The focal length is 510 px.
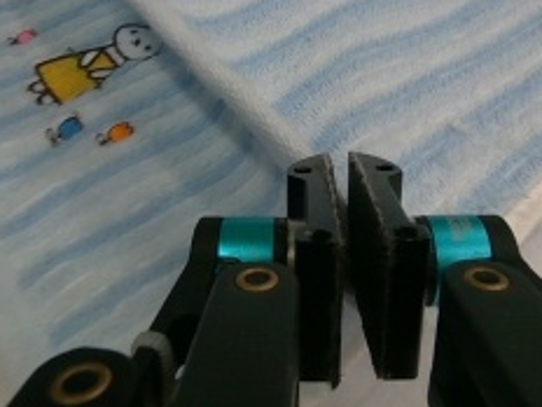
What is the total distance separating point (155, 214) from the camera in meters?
0.15

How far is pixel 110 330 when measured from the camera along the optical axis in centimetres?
13.3

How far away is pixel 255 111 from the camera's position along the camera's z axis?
157 millimetres

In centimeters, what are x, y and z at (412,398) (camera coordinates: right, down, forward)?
(3.5, 4.8, 12.6)

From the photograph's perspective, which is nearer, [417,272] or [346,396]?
[417,272]

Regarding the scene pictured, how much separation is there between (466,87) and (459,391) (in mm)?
129

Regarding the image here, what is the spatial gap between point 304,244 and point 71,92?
5.11 inches

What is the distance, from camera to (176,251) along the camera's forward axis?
144mm

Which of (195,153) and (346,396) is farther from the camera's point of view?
(195,153)

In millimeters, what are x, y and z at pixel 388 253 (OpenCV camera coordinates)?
(18, 7, 76)

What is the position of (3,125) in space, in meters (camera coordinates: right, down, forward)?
(-0.087, -0.026, 0.167)

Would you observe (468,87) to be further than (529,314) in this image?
Yes

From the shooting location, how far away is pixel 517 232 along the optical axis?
0.478 feet

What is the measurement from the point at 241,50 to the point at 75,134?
63mm

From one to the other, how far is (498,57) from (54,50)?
16.1 cm

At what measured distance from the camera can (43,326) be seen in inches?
5.27

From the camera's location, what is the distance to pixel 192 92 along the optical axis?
174mm

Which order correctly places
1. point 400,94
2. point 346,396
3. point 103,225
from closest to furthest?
point 346,396, point 103,225, point 400,94

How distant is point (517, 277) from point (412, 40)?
0.13 meters

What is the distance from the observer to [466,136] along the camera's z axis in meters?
0.16

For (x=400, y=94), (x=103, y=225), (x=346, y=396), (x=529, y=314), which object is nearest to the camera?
(x=529, y=314)

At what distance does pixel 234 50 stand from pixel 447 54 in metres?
0.08

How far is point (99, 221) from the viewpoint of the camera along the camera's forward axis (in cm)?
14.9
